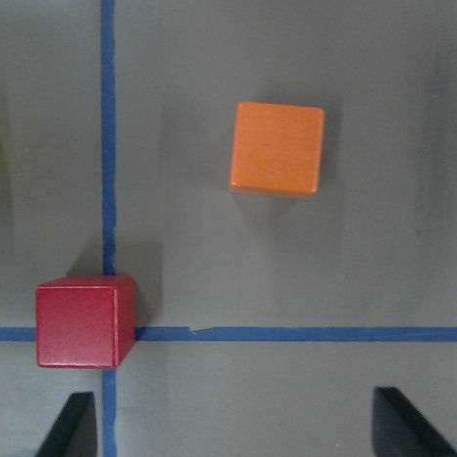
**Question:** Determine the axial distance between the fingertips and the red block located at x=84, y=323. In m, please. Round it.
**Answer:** Something like 0.09 m.

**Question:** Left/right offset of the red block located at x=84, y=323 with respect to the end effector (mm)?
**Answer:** 73 mm to the left, more or less.

